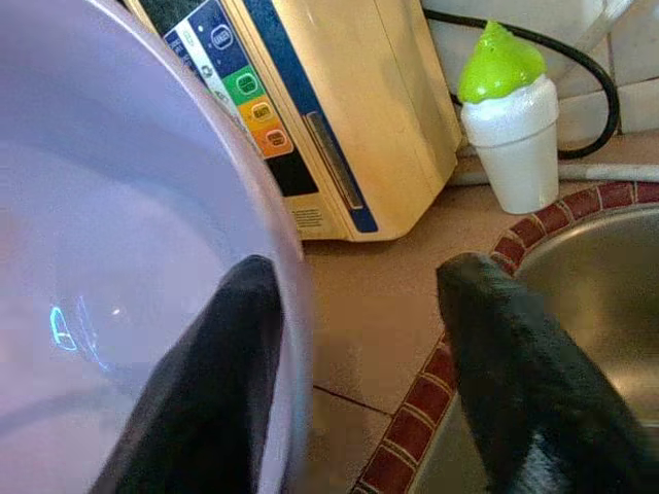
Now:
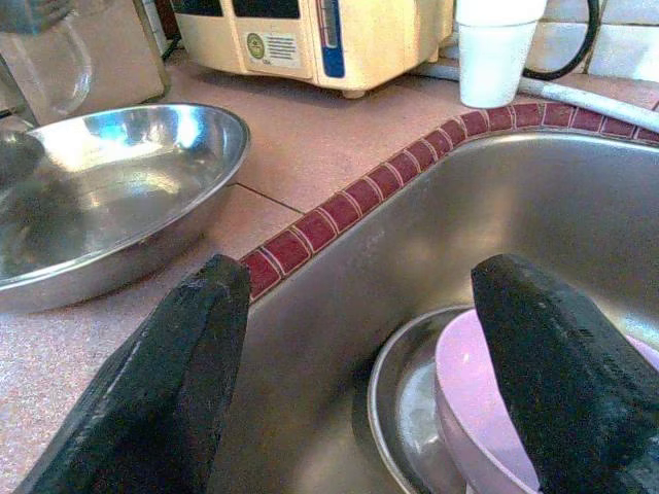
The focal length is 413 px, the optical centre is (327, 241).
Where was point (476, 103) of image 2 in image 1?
[521, 211]
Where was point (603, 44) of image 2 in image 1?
[629, 104]
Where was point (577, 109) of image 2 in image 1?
[635, 184]
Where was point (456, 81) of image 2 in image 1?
[488, 185]
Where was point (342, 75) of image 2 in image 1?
[375, 229]
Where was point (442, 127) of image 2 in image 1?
[496, 249]
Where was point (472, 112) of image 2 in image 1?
[520, 221]
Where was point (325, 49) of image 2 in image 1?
[352, 211]
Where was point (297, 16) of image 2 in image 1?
[316, 191]
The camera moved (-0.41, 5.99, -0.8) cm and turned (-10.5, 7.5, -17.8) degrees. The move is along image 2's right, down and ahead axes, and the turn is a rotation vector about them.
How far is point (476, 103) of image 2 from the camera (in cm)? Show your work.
Same point in image 1: (521, 211)
Lens distortion: small
Corrected for the turn = (521, 211) rotated by (10.5, -7.5, 17.8) degrees = (473, 189)
Parallax in y = 189 - 103 = 86 px
Pixels from centre = 189 - 241 = -52 px
Depth = (focal length * move down - pixels from centre * move ahead) / parallax = (413 * 5.99 - (-52) * (-0.8)) / 86 = (2473.87 - 41.6) / 86 = 2432.27 / 86 = 28.3 cm
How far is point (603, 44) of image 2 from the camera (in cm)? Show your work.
Same point in image 1: (629, 104)
Lens distortion: small
Corrected for the turn = (629, 104) rotated by (10.5, -7.5, 17.8) degrees = (604, 123)
Parallax in y = 123 - 44 = 79 px
Pixels from centre = 123 - 241 = -118 px
Depth = (focal length * move down - pixels from centre * move ahead) / parallax = (413 * 5.99 - (-118) * (-0.8)) / 79 = (2473.87 - 94.4) / 79 = 2379.47 / 79 = 30.1 cm
